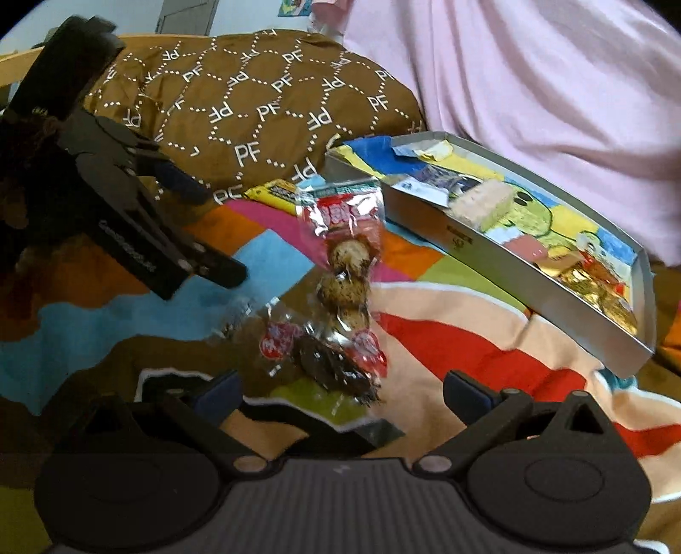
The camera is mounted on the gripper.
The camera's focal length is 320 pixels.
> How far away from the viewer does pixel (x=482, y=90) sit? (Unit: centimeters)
About 38.4 centimeters from the camera.
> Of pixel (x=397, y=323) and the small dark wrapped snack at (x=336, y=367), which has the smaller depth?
The small dark wrapped snack at (x=336, y=367), it seems.
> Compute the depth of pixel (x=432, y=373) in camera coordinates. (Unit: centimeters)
Somewhere near 20.2 centimeters.
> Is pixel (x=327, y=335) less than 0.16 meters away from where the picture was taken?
no
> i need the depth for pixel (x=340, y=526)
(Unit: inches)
Depth: 1.6 inches.
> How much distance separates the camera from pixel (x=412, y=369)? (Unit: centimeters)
Roughly 20.7 centimeters.
